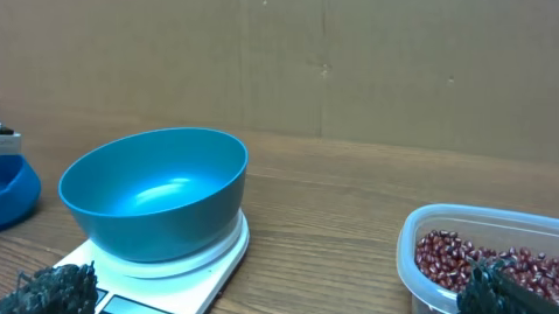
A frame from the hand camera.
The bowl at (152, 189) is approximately 13.7 cm in width.
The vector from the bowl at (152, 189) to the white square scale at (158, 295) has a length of 13.9 cm.
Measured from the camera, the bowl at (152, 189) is 42.0 cm away.
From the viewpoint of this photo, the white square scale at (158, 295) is 31.1 cm away.
